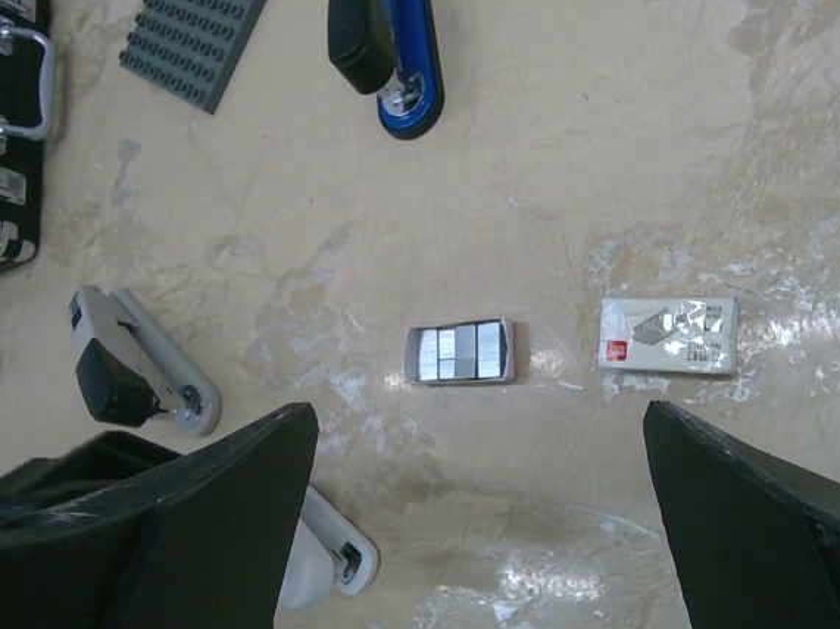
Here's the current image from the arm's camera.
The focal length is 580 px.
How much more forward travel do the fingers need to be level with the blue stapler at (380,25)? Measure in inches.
8.7 in
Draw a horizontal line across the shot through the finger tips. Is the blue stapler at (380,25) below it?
no
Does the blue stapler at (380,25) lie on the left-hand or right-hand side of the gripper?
left
